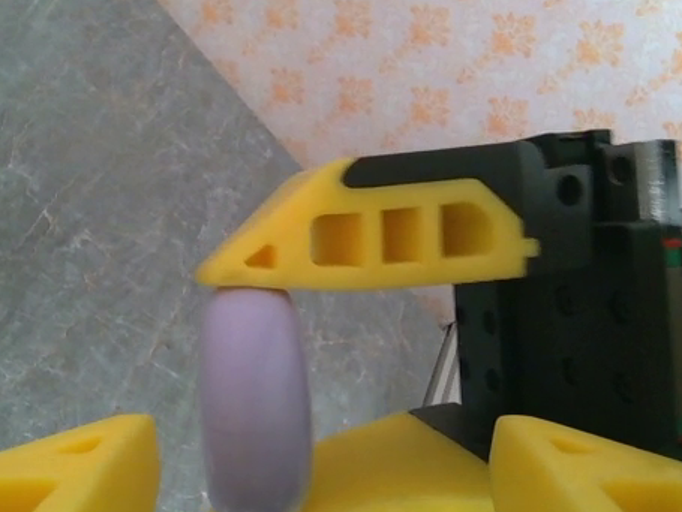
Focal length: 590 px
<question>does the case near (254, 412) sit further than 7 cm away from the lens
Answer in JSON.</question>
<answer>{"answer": true}</answer>
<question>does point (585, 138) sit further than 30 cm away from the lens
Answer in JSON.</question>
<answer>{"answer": false}</answer>
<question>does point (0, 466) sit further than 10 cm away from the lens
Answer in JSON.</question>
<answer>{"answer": false}</answer>
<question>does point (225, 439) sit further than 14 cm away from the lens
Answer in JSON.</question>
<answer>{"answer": false}</answer>
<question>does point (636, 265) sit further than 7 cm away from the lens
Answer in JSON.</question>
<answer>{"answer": true}</answer>
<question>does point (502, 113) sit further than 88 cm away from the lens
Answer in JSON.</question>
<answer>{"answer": false}</answer>
